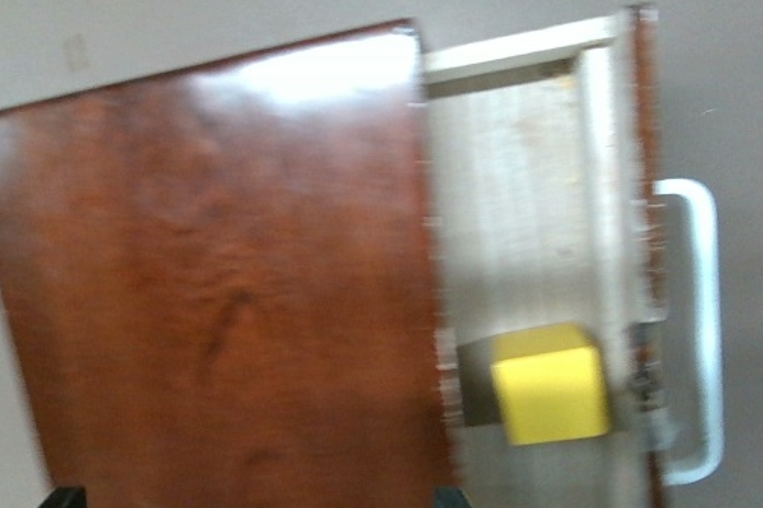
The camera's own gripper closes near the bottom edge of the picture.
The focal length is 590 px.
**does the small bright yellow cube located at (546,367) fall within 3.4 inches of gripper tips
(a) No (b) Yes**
(a) No

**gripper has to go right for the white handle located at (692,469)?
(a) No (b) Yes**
(b) Yes

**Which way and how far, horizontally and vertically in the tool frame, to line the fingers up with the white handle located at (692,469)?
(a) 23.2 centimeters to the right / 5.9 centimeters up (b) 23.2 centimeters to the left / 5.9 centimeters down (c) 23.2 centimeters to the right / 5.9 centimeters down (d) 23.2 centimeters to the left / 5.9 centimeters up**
(c) 23.2 centimeters to the right / 5.9 centimeters down

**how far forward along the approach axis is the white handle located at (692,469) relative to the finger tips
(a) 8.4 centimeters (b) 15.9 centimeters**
(b) 15.9 centimeters

